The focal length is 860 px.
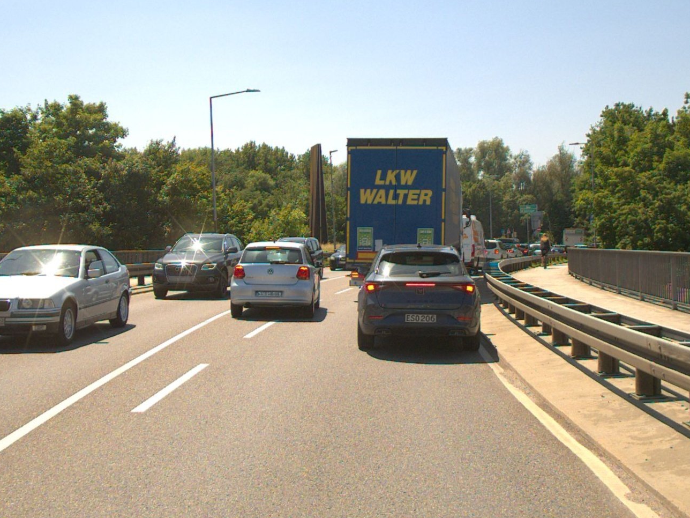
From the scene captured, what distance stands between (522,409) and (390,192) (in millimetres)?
14547

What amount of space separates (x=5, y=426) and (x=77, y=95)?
136 ft

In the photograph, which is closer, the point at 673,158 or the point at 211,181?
the point at 211,181

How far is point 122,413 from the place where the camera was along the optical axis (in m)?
7.55

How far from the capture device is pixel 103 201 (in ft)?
138

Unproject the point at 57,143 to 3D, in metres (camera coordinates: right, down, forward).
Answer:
(-13.48, -5.15, 40.04)

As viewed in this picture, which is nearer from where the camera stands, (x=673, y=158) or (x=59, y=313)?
(x=59, y=313)

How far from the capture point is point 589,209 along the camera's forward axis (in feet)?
215

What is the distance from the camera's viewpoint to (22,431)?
681cm

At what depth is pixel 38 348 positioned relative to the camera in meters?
11.7

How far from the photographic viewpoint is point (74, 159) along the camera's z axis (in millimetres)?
43412

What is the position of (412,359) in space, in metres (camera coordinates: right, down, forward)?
(0.88, 1.24, 11.30)

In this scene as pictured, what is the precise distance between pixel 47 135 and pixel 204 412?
3989 centimetres

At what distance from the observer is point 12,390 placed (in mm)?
8648

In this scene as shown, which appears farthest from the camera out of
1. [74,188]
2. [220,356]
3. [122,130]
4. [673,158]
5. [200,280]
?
[673,158]

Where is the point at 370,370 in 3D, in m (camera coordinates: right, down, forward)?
(0.30, 1.24, 10.17)

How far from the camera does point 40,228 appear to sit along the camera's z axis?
4167cm

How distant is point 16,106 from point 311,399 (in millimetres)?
40303

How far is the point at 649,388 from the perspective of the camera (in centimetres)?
793

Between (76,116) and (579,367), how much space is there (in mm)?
41075

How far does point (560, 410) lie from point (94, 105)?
141 feet

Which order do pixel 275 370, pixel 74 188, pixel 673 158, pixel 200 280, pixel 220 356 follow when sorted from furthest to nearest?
pixel 673 158 > pixel 74 188 > pixel 200 280 > pixel 220 356 > pixel 275 370

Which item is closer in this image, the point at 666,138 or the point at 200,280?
the point at 200,280
